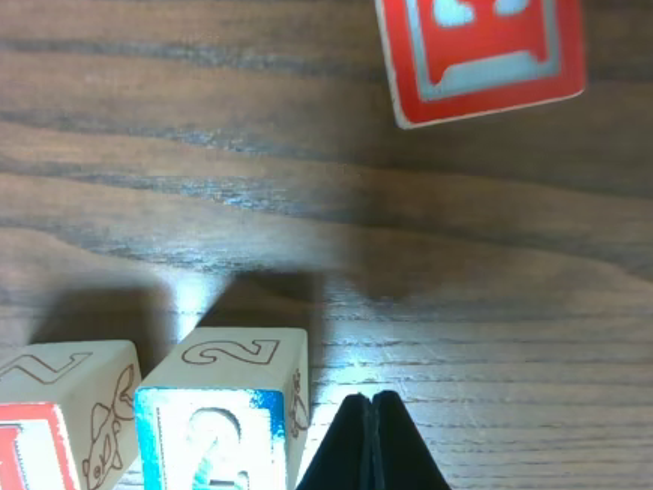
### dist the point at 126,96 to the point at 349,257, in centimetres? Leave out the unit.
6.2

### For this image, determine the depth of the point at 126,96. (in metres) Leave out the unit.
0.114

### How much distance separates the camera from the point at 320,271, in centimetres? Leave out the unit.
11.8

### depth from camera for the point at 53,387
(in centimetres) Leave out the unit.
10.5

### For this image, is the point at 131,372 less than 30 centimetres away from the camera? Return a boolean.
true

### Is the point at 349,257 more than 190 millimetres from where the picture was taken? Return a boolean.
false

